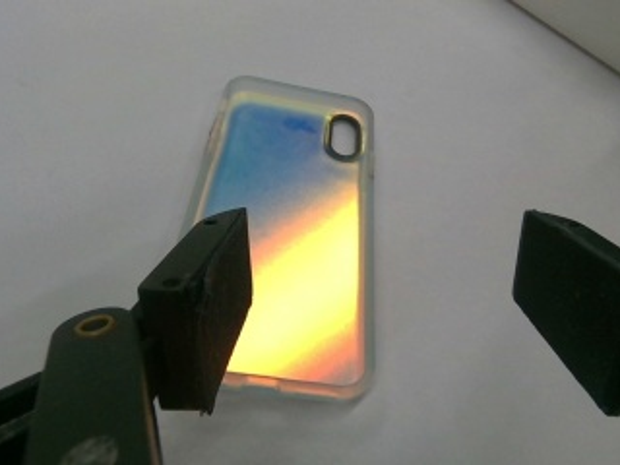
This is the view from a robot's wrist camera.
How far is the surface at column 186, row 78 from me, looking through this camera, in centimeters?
21.9 centimeters
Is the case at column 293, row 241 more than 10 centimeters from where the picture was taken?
Yes
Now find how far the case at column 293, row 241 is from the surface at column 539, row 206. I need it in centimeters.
13.6 centimeters
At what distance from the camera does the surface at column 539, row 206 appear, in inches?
8.5 inches
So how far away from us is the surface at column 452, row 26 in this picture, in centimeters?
30.4 centimeters
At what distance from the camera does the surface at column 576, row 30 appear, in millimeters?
315 millimeters
